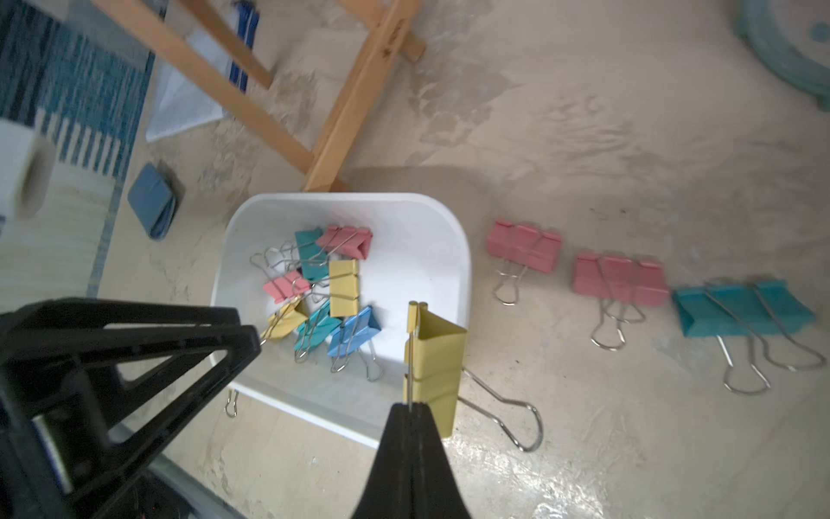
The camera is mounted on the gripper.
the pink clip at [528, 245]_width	0.030 meters
